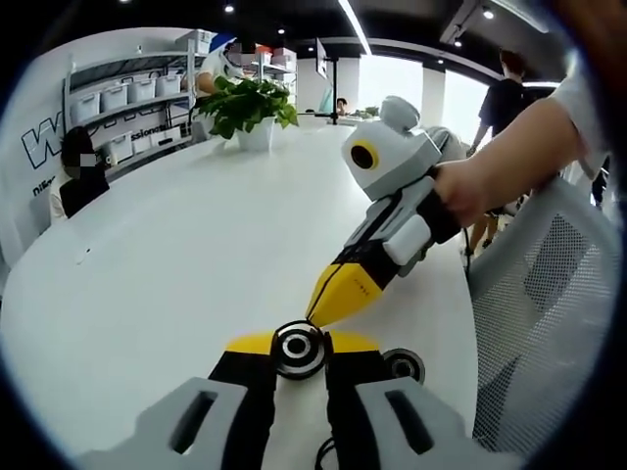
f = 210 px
**What's the distance between the metal wheel at (300, 351) and the spot at (451, 362)? Spell it out.**
thirteen centimetres

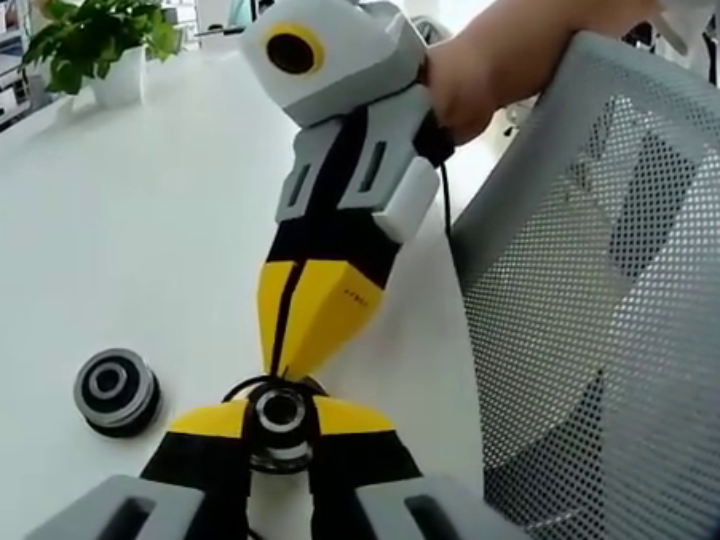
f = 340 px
**What's the distance between the held wheel at (280, 416) and the spot at (471, 365)? Spell it out.**
ten centimetres

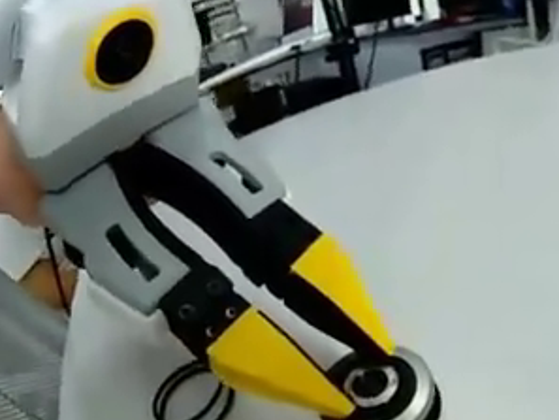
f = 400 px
**What's the distance between the held metal wheel at (379, 392) and the spot at (537, 183)? Spell it out.**
twenty centimetres

